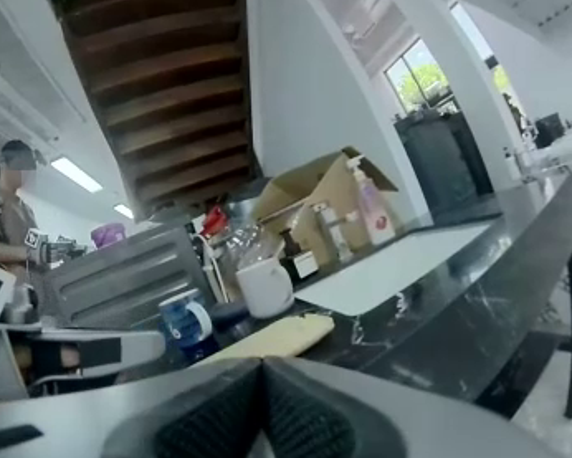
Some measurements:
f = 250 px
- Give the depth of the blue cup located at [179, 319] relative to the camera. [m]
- About 0.356m from the camera.
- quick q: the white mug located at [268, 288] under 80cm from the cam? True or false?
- true
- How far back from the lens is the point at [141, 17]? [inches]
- The point at [141, 17] sits about 48.1in away.
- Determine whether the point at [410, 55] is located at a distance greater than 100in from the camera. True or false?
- true
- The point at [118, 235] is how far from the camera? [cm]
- Somewhere near 99.3cm.
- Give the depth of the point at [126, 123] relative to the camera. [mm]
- It's roughly 1624mm from the lens.
